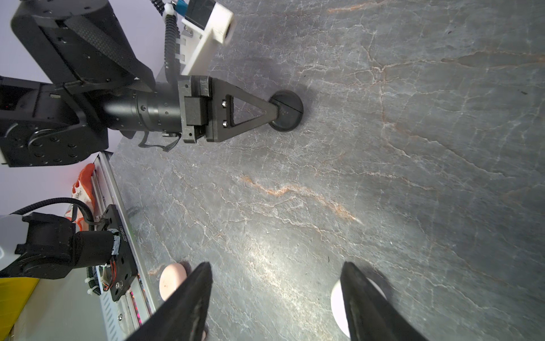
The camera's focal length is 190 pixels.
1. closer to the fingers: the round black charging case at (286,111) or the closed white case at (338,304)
closed white case
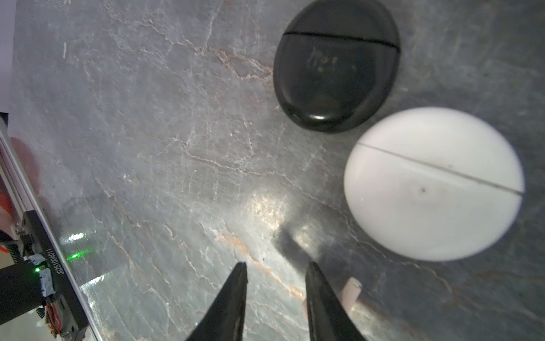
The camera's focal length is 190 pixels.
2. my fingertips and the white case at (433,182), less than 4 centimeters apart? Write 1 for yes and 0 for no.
0
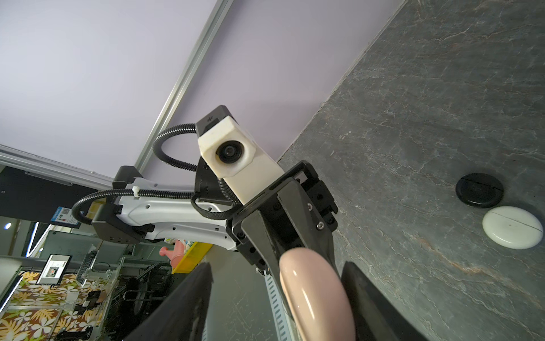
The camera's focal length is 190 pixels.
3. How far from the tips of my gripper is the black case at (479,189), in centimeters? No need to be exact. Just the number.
35
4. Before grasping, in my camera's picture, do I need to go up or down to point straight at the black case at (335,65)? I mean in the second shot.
up
